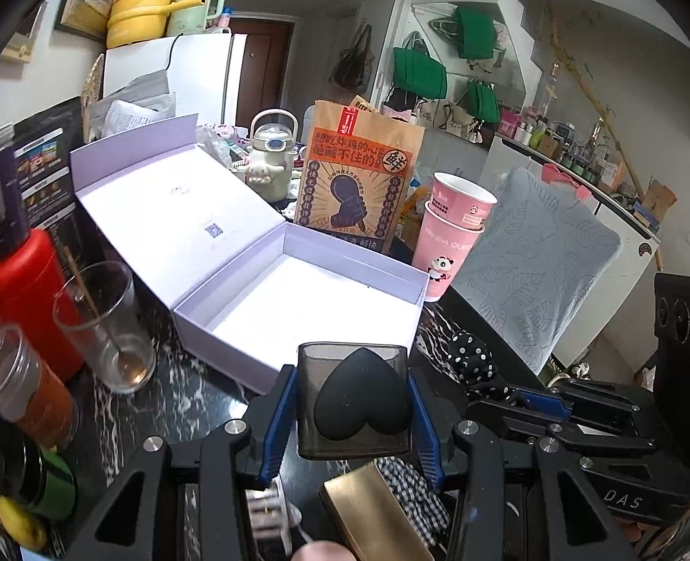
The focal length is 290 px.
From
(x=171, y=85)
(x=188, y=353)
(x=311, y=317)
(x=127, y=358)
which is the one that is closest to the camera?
(x=127, y=358)

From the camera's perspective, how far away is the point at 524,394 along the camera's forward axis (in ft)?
0.40

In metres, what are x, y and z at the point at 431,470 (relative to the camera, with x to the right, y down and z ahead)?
(0.024, 0.053, 0.064)

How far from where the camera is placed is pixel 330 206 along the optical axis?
15.61 inches

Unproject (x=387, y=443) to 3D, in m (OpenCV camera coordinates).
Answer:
(0.015, 0.056, 0.087)

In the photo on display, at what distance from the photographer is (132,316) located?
191 mm

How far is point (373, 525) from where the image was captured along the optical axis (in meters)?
0.14

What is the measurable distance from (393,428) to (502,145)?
6.031 feet

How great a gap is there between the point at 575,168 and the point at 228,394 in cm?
175.7

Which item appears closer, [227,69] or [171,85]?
[171,85]

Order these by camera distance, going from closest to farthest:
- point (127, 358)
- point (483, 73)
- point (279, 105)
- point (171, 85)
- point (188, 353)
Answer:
point (127, 358) → point (188, 353) → point (171, 85) → point (483, 73) → point (279, 105)

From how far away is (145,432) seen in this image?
18.6 centimetres

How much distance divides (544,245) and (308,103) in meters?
2.88

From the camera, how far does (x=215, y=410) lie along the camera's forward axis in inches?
8.93

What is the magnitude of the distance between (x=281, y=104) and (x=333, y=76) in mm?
1714

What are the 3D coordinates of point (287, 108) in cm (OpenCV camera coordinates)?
(-73.9, -222.1, 313.7)

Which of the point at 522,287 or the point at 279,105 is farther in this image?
the point at 279,105

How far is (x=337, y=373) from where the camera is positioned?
0.09 m

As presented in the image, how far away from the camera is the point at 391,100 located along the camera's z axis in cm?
170.0

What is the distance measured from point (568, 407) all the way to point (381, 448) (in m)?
0.12

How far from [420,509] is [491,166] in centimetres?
180.8

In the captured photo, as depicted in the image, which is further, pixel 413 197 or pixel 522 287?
pixel 413 197

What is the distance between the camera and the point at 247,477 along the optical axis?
59 mm
